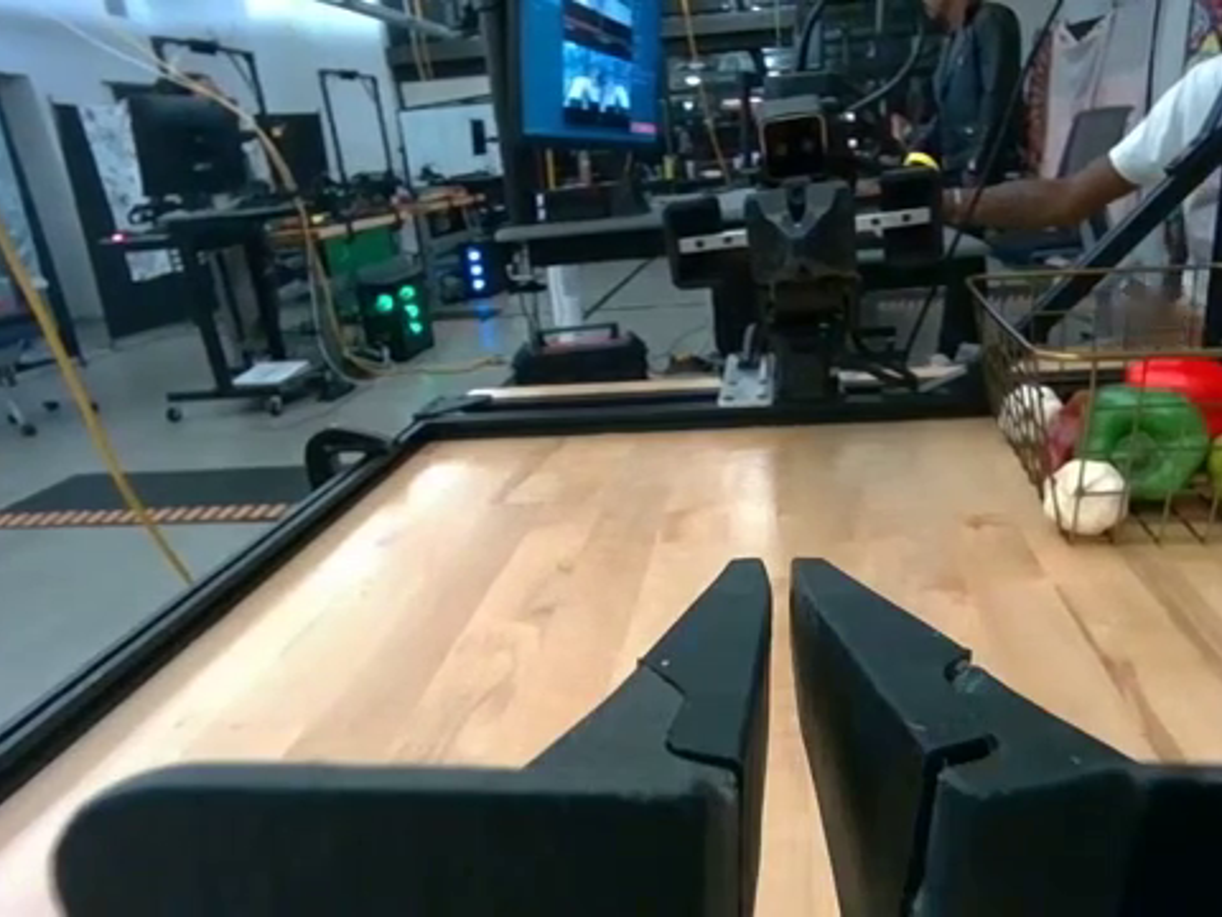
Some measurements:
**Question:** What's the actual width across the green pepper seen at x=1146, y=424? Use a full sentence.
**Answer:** The span of the green pepper seen at x=1146, y=424 from edge to edge is 7.3 cm.

